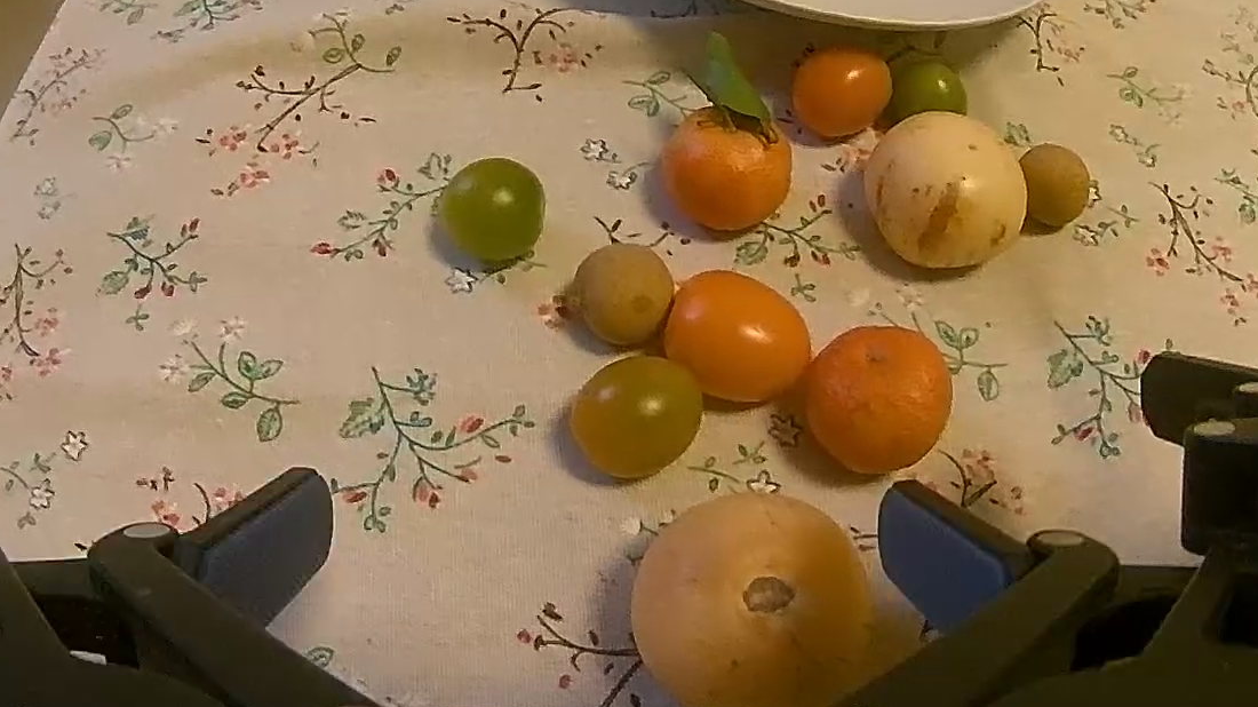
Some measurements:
If a pointer landed on the green tomato at [488, 203] when it was meant for the pale round fruit at [946, 192], which direction would correct it, left or right?
right
If the arm must stay on the far side of the pale round fruit at [946, 192] from the large tan round fruit at [748, 595], which side of the pale round fruit at [946, 192] should it be on, left or right?
right
To line the green tomato at [488, 203] up vertically with the orange tomato at [735, 332] in the picture, must the green tomato at [488, 203] slide to the right?
yes
If a radar at the camera scanned the scene, which of the large tan round fruit at [748, 595] or the green tomato at [488, 203] would give the shorter echo delay?
the large tan round fruit
Does a band rising from the image's bottom edge touch the orange tomato at [735, 332] before it touches the green tomato at [488, 203]?
yes
